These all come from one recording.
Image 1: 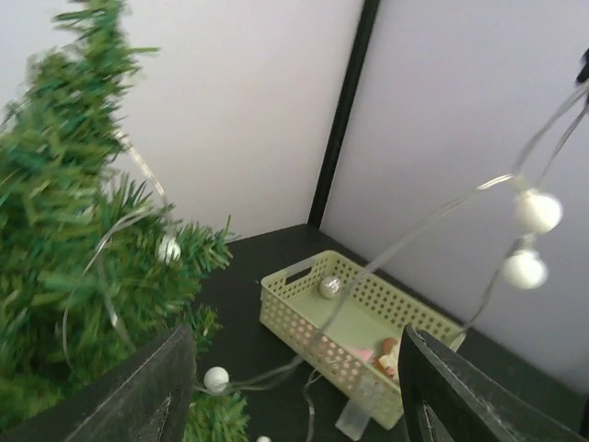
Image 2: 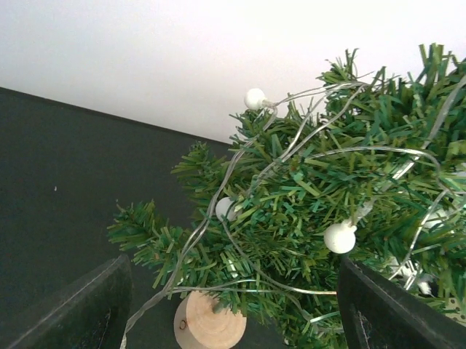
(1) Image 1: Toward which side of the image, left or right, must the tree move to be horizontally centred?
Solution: right
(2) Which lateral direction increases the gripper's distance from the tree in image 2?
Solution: left
